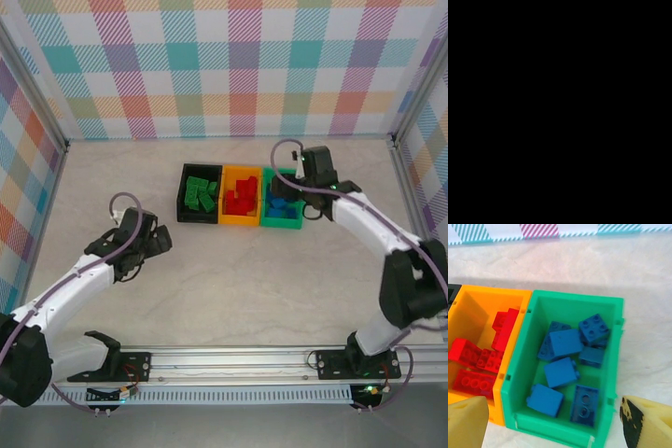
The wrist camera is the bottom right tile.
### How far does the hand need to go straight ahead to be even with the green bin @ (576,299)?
16.4cm

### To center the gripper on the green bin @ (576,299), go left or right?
Right

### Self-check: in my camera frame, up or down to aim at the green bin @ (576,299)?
Up

